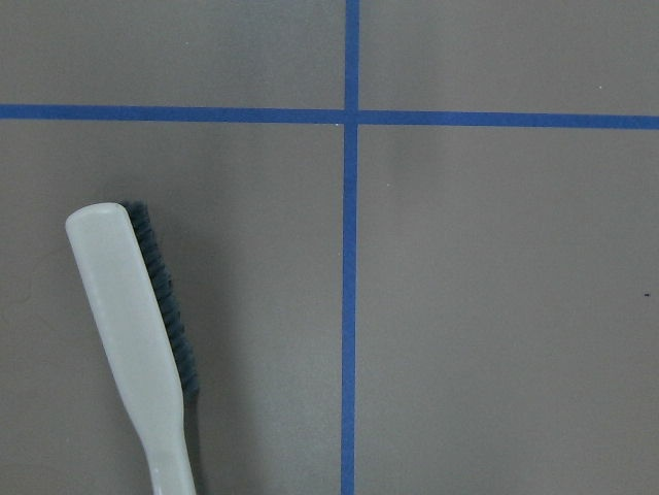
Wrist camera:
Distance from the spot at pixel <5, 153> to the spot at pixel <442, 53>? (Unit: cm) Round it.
32 cm.
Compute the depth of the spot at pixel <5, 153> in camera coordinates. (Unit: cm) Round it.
33 cm.
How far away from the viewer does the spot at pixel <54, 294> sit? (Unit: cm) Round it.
34 cm.
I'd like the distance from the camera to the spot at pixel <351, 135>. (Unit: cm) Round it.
35 cm.
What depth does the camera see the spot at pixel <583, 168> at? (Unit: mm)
358 mm.
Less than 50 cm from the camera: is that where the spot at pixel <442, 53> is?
Yes.
